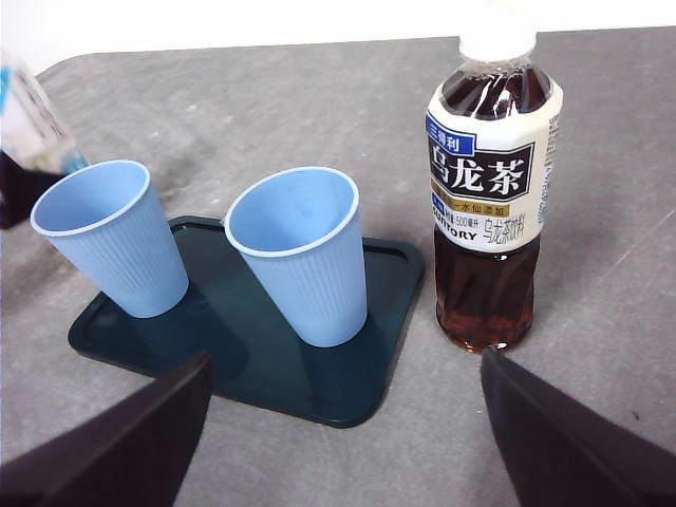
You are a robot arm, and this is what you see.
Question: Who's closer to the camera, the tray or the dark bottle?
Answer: The dark bottle.

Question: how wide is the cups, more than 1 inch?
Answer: Yes.

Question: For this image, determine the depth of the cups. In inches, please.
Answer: 12.6 inches.

